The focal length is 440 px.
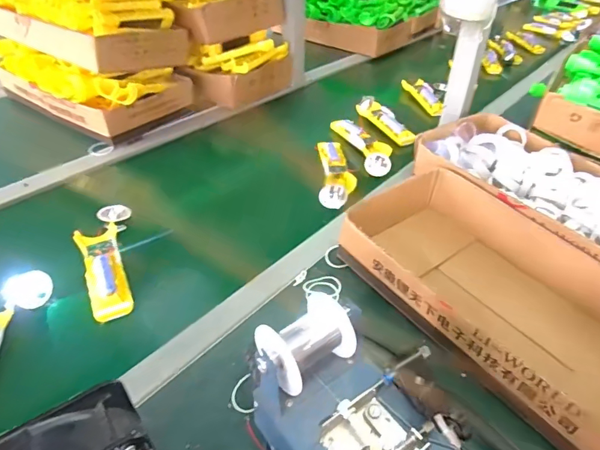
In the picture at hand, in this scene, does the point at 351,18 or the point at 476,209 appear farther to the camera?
the point at 351,18

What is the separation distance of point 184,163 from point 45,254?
326 mm

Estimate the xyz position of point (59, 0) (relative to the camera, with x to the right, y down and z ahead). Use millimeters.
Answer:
(-413, -389, 772)

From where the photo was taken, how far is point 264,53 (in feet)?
3.348

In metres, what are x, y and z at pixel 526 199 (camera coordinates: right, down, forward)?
(0.371, -0.042, 0.692)

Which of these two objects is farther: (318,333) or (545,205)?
(545,205)

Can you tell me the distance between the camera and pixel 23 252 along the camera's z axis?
0.821 metres

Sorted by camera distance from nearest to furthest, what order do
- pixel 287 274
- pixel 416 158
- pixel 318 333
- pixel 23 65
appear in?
pixel 318 333
pixel 287 274
pixel 416 158
pixel 23 65

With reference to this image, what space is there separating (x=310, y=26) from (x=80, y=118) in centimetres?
85.1

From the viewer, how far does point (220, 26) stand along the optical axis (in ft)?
3.010

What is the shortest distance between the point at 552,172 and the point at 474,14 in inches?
11.56

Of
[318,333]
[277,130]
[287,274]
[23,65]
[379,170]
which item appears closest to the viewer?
[318,333]

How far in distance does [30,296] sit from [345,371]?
15.80 inches

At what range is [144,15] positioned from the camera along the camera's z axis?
84.1 cm

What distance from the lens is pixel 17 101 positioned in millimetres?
1079

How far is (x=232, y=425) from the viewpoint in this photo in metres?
0.456

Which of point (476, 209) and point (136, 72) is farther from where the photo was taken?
point (136, 72)

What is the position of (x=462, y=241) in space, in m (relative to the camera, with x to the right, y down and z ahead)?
(0.252, 0.026, 0.665)

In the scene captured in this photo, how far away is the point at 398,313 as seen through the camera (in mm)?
560

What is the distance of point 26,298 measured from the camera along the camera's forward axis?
0.556 meters

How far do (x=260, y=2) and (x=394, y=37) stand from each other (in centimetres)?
60.1

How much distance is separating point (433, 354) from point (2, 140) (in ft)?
3.749

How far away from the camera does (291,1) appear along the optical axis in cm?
102.1
